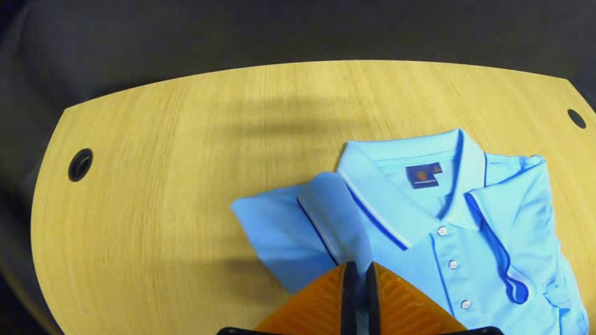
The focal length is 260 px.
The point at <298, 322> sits eight centimetres from the camera.
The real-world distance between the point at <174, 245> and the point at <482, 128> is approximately thirty-seven centimetres.
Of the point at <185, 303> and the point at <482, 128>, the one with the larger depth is the point at <482, 128>.
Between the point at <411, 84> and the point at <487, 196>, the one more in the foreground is the point at <487, 196>.
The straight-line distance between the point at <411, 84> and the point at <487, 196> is nineteen centimetres.
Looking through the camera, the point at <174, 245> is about twenty-one centimetres away.
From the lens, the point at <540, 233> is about seventeen centimetres away.
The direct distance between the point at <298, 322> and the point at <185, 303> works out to fifteen centimetres.
